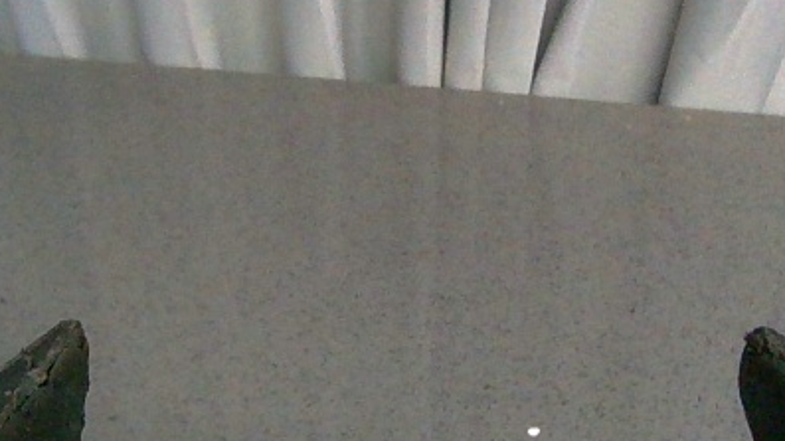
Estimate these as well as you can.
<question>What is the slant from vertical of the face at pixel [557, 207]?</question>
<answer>90 deg</answer>
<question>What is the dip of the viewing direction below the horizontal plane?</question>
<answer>35 deg</answer>
